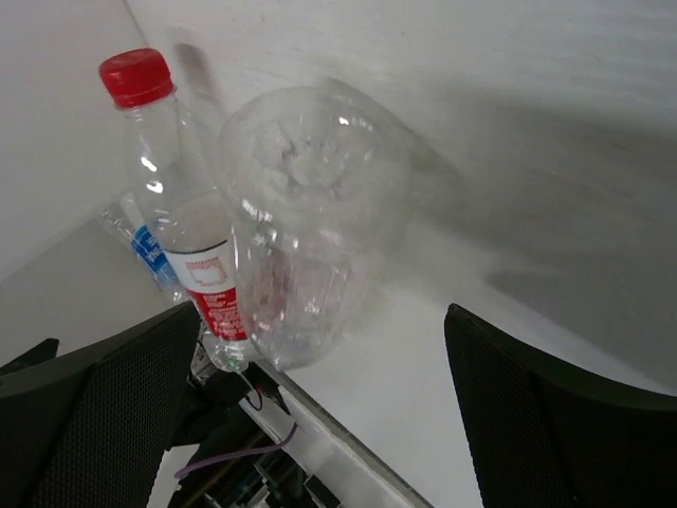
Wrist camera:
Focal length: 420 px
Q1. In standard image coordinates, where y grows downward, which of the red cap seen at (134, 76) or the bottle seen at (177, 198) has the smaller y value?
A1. The red cap.

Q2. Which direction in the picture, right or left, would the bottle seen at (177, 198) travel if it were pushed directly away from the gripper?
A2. Left.

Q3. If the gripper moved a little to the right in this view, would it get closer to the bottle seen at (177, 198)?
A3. No.

